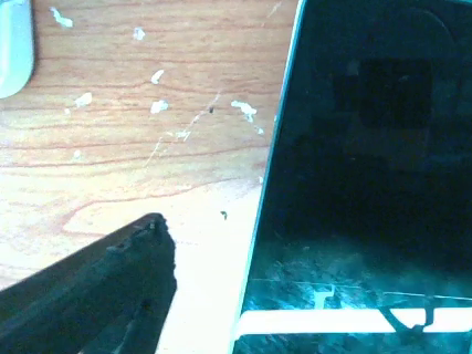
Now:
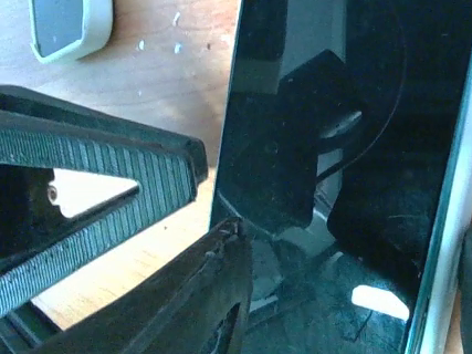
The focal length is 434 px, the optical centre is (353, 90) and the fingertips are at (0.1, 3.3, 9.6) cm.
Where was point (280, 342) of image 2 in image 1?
out of view
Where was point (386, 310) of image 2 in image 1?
[454, 328]
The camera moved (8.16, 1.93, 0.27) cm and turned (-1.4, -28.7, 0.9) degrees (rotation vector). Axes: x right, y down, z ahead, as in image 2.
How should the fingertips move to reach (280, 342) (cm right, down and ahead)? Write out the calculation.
Match in image 1: out of view, so can't triangulate
Estimated depth ≈ 11.4 cm
Right of the camera = (x - centre x) × depth / focal length = (280 - 353) × 11.4 / 434 = -1.9 cm
Down from the camera = (y - centre y) × depth / focal length = (342 - 90) × 11.4 / 434 = 6.6 cm
From the fingertips = (right, down, depth) - fingertips = (-1.9, 6.6, 11.4) - (0.1, 3.3, 9.6) = (-2.0, 3.3, 1.8) cm
Would closing now pinch that exact spot? no
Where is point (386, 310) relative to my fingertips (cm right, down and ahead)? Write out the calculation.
Match in image 1: (454, 328)
Lens distortion: small
Corrected for the turn = (454, 328) rotated by (1.4, 28.7, -0.9) degrees = (742, 380)
Disparity in x = 742 - 386 = 356 px
Pixels from centre = 742 - 353 = 389 px
Depth = (focal length × move right - pixels from centre × move ahead) / disparity = (434 × 8.16 - 389 × 0.27) / 356 = (3541.44 - 105.03) / 356 = 3436.41 / 356 = 9.7 cm
Right of the camera = (x - centre x) × depth / focal length = (386 - 353) × 9.7 / 434 = 0.7 cm
Down from the camera = (y - centre y) × depth / focal length = (310 - 90) × 9.7 / 434 = 4.9 cm
From the fingertips = (right, down, depth) - fingertips = (0.7, 4.9, 9.7) - (0.1, 3.3, 9.6) = (0.6, 1.6, 0.1) cm
Would closing now pinch that exact spot? maybe
